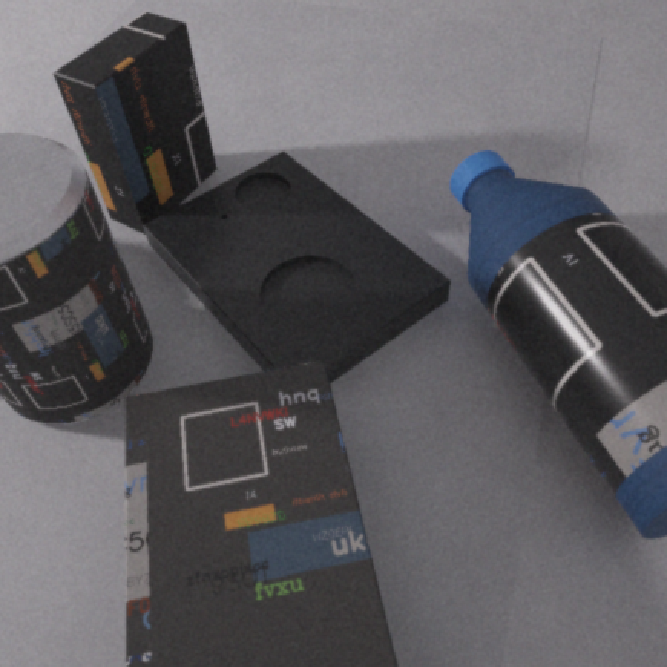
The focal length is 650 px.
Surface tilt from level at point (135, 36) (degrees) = 0°
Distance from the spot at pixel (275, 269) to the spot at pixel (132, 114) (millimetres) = 105 mm
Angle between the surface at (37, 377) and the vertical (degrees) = 0°
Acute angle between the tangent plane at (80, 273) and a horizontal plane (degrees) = 90°
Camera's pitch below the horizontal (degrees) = 53°
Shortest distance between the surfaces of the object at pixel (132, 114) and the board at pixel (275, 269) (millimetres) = 7 mm
